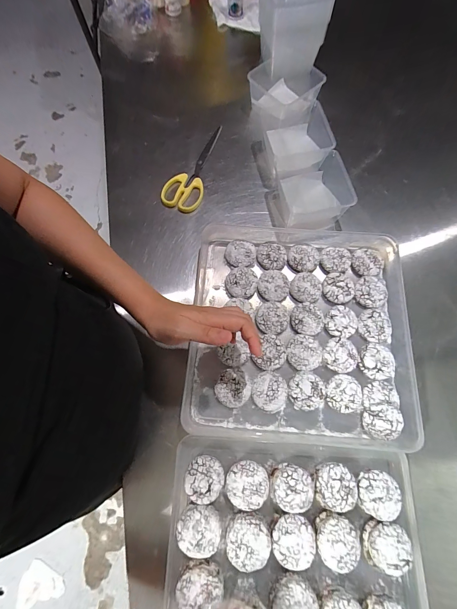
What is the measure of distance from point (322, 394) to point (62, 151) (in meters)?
1.880

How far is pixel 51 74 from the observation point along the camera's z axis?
67.76 inches

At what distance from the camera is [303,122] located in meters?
0.517

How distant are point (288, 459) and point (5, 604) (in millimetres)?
1255

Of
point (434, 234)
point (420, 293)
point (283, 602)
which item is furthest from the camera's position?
point (434, 234)

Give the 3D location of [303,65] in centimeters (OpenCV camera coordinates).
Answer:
(15.3, -48.7, 55.3)

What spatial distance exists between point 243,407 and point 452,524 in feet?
0.956

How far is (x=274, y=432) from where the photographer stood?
15.31 inches

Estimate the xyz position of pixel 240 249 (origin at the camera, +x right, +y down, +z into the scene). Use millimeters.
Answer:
(19, -88, 451)

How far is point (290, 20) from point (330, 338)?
0.542 m

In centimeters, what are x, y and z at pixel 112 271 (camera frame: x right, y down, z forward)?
(-12.7, -3.6, 31.1)

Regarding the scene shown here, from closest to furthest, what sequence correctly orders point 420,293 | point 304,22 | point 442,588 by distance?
1. point 442,588
2. point 304,22
3. point 420,293

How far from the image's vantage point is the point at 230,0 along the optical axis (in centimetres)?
61.8

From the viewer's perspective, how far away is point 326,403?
0.397m

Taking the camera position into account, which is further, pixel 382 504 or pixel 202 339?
pixel 382 504

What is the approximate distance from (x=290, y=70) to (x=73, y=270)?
63.4 centimetres

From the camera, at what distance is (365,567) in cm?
35.4

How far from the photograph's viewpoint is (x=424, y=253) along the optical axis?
4.553 feet

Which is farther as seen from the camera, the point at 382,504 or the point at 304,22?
the point at 304,22

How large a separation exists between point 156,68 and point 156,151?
0.953ft

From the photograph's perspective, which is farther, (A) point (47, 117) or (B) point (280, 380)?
(A) point (47, 117)

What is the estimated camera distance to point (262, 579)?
348 millimetres

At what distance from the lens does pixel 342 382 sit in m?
0.395
